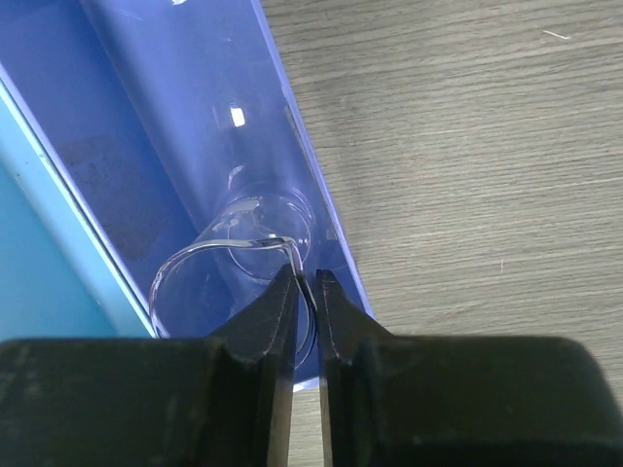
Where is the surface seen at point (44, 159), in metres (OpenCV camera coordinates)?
(-0.077, -0.021, 0.109)

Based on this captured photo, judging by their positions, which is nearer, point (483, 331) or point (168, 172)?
point (168, 172)

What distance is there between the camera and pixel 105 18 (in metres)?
0.16

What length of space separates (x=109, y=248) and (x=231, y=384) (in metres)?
0.09

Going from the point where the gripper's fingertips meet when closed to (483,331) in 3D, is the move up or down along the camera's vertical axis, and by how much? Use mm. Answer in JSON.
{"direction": "down", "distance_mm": 41}

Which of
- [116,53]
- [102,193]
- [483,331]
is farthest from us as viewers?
[483,331]

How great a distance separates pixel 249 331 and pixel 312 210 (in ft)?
0.35

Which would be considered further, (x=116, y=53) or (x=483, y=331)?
(x=483, y=331)

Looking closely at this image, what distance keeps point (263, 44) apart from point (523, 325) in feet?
0.69

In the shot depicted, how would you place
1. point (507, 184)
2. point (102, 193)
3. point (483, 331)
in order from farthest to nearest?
point (483, 331), point (507, 184), point (102, 193)

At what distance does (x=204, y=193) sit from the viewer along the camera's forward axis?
18.5 centimetres

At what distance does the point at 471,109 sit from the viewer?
7.02 inches

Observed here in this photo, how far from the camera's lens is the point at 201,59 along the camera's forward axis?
16.5 centimetres

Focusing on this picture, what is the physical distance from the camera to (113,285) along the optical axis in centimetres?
20.7

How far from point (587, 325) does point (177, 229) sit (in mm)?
239

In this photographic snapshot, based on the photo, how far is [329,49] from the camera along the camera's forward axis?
16.8 cm

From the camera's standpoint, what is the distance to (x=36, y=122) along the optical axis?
0.345ft

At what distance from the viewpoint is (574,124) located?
18.1 centimetres

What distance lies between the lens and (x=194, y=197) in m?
0.19

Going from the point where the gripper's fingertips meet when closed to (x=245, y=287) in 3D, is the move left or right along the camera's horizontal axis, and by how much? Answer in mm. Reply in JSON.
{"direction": "left", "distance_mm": 31}

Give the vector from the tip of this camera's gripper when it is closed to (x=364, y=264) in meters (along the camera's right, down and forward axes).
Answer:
(0.031, -0.001, 0.060)

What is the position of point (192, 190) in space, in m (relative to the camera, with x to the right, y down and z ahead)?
(-0.059, -0.021, 0.185)

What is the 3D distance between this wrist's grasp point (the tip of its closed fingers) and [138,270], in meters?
0.06

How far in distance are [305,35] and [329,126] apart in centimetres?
4.1

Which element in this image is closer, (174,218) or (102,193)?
(102,193)

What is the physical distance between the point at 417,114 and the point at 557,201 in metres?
0.09

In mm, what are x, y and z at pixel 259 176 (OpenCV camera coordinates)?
(-26, -27, 182)
